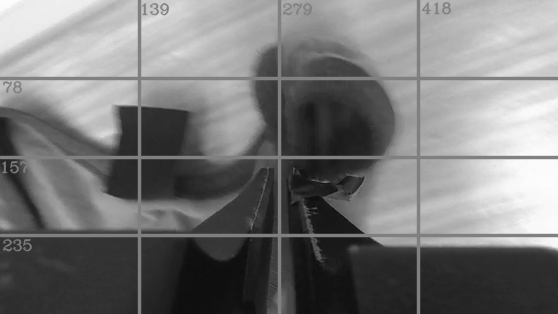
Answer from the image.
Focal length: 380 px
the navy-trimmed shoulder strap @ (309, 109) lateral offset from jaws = 0.4 inches to the right
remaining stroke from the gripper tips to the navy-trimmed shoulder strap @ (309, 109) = 0.8 inches
